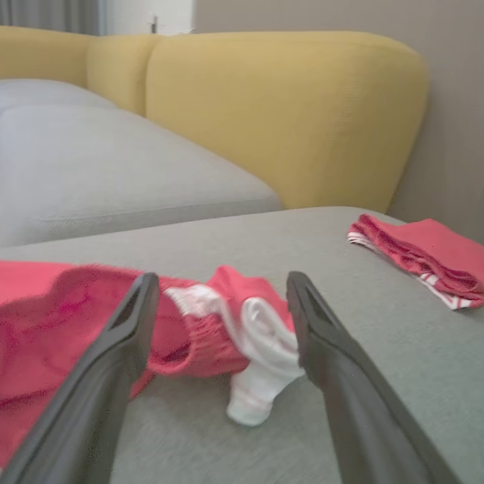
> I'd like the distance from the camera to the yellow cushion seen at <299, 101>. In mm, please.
The yellow cushion seen at <299, 101> has a depth from the camera of 724 mm.
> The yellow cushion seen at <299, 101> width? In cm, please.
From the image, the width of the yellow cushion seen at <299, 101> is estimated at 40.4 cm.
